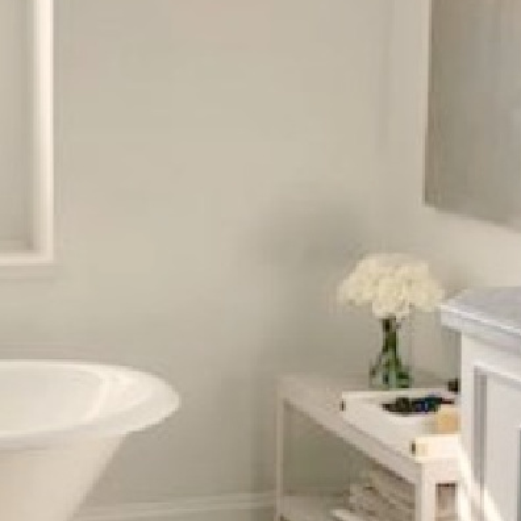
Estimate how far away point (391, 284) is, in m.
3.912
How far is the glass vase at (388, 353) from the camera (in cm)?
401.2
